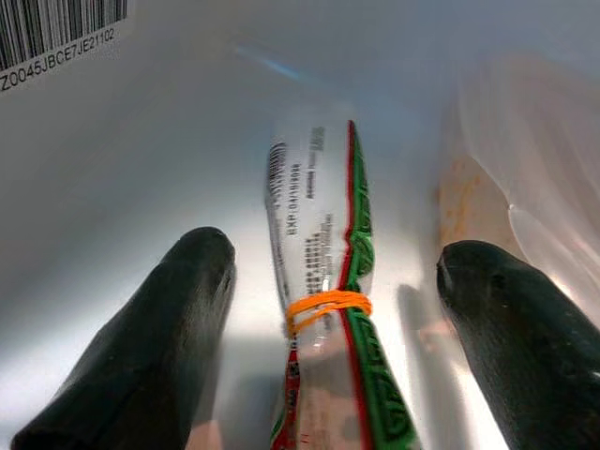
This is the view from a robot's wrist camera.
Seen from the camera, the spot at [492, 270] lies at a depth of 0.078 m.
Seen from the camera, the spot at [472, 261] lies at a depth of 0.085 m.
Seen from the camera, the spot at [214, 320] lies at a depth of 0.084 m.
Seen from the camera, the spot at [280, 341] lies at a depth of 0.108 m.
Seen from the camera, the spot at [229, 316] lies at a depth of 0.108 m.
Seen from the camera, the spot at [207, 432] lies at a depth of 0.093 m.
